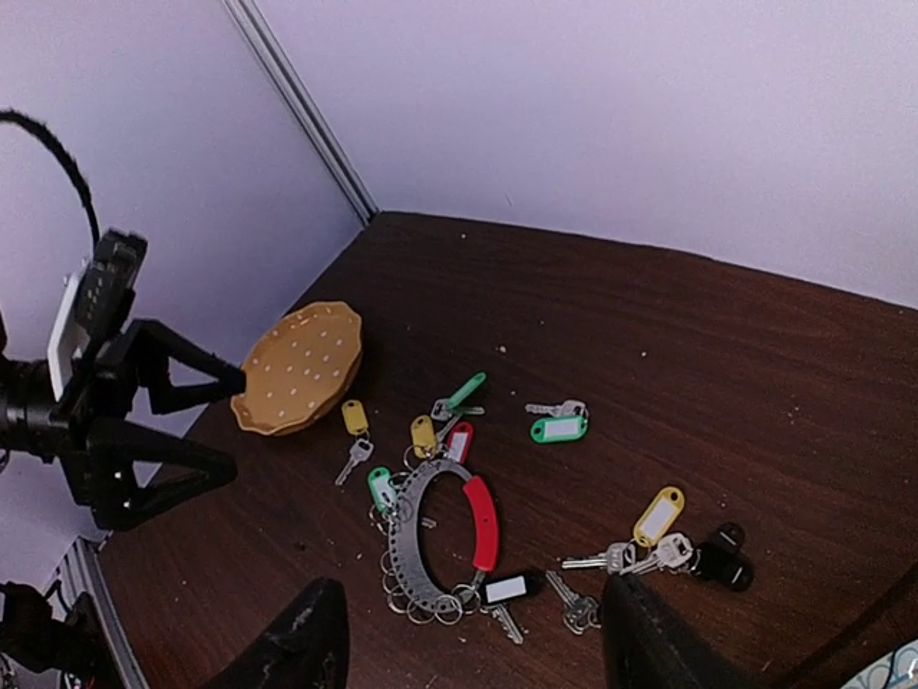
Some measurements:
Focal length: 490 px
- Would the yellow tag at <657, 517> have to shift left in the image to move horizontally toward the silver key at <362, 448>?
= yes
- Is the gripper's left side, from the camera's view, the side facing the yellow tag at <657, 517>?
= no
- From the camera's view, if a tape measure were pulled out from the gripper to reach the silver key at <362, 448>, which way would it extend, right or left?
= left
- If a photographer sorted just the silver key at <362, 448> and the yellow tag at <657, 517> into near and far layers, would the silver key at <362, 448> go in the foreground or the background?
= the background
